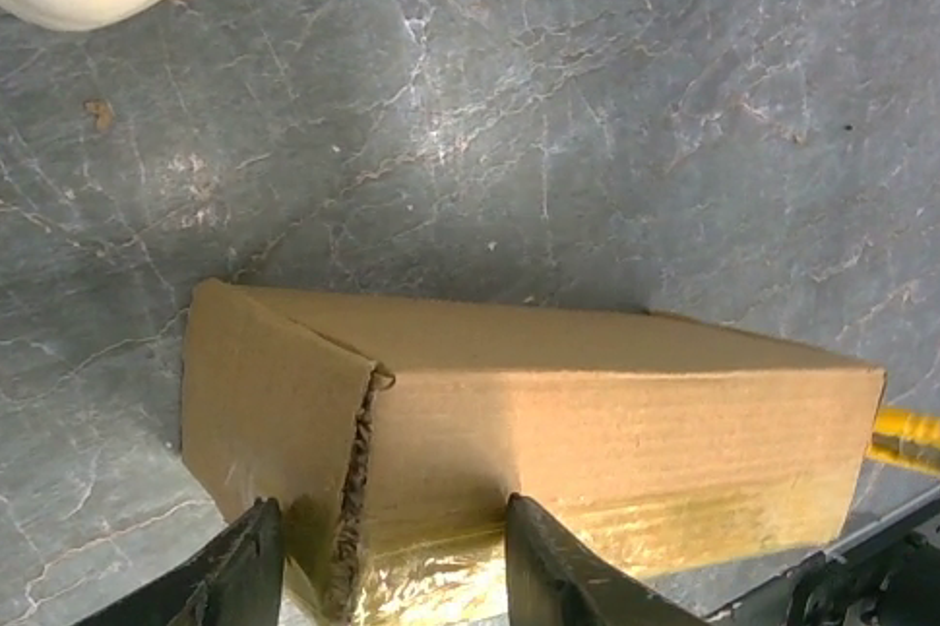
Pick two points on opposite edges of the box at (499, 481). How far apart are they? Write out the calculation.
Actual size ≈ 18.7 cm
Edges: (185, 457), (848, 508)
Size in the image = sqrt((848 - 185)^2 + (508 - 457)^2) = 665 px
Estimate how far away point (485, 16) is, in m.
0.213
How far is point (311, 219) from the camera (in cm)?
20.7
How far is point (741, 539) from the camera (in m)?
0.193
